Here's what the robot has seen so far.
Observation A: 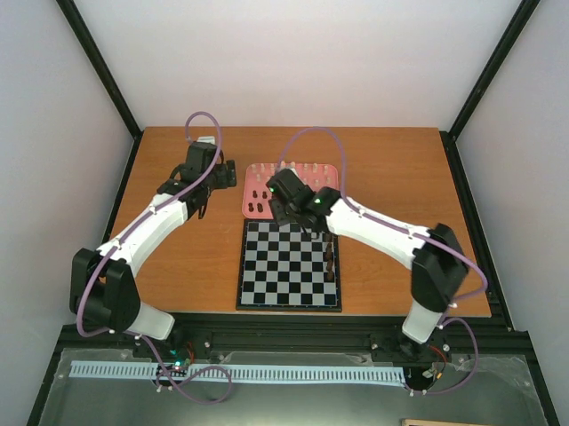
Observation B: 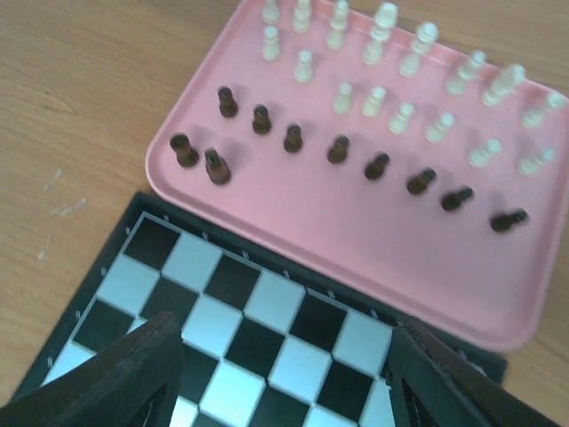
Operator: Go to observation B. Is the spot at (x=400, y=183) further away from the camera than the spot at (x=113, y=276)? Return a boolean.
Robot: True
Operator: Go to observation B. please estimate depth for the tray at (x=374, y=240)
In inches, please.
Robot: Approx. 10.3 inches.
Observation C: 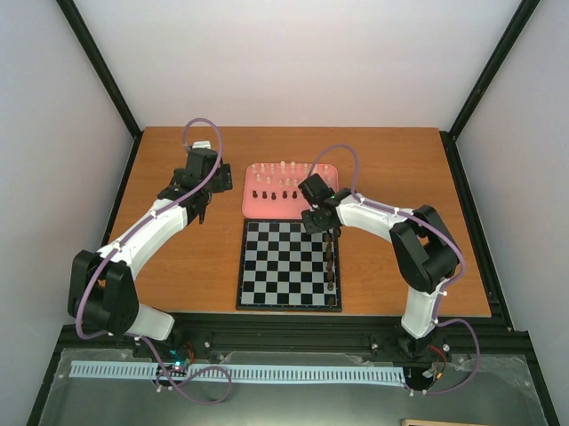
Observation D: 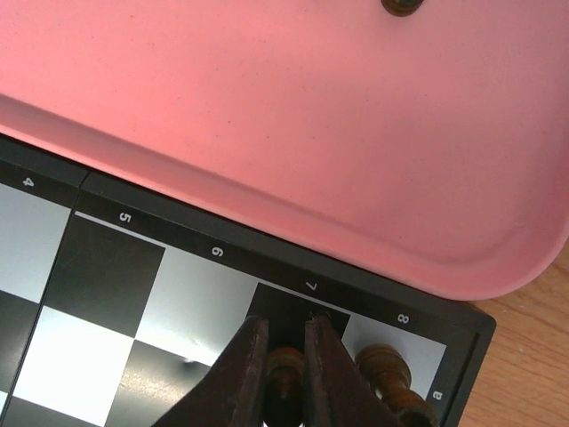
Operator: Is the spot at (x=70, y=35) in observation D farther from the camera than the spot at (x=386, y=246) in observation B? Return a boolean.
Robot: False
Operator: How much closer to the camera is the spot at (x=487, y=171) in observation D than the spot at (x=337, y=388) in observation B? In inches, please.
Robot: 3.9 inches.
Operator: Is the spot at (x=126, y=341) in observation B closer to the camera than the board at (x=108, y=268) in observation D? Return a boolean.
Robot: True
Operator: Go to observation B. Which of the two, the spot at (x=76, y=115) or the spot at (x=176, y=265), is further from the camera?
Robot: The spot at (x=76, y=115).
